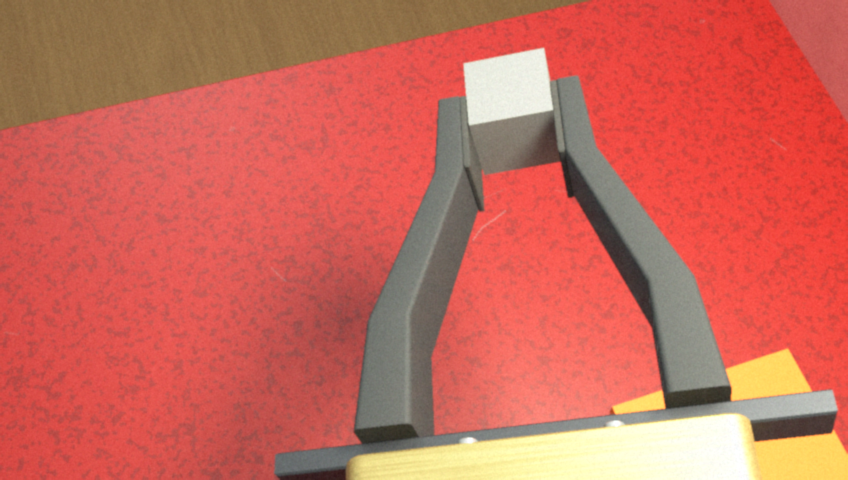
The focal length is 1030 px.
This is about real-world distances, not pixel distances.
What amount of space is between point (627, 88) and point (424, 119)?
0.103 meters

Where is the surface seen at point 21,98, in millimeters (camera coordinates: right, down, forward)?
(-580, -204, 1482)

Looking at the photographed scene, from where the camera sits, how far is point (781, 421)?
0.760 ft

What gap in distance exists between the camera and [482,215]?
0.467 meters

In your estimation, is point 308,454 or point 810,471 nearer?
point 308,454

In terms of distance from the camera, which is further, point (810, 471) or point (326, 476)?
point (810, 471)

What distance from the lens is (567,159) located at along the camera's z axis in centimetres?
28.2

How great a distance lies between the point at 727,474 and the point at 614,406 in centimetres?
20.1

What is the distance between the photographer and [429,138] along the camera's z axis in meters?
0.486

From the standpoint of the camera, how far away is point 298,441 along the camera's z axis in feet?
1.345

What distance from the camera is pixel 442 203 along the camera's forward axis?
27.8cm

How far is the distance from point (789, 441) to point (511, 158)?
196 millimetres

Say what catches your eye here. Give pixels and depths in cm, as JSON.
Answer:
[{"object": "block", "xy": [511, 111], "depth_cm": 29.0}]

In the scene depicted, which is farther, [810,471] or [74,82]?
[74,82]

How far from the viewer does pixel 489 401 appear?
1.388ft

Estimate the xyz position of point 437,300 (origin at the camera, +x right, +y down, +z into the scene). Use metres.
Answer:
(0.004, 0.016, 0.279)

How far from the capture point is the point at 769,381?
1.405ft

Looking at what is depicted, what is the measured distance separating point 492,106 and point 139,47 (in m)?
1.348
